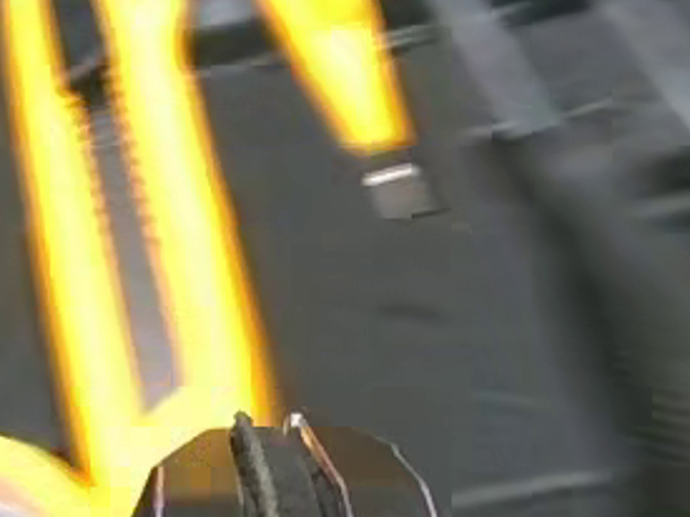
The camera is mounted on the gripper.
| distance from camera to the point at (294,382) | 5.2 inches |
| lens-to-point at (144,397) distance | 5.1 inches |
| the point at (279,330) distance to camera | 5.5 inches |
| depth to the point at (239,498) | 2.9 inches |
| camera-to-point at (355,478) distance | 2.9 inches |
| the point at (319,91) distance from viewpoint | 7.0 inches |
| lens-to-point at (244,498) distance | 2.9 inches |
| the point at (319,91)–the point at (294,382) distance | 2.5 inches |
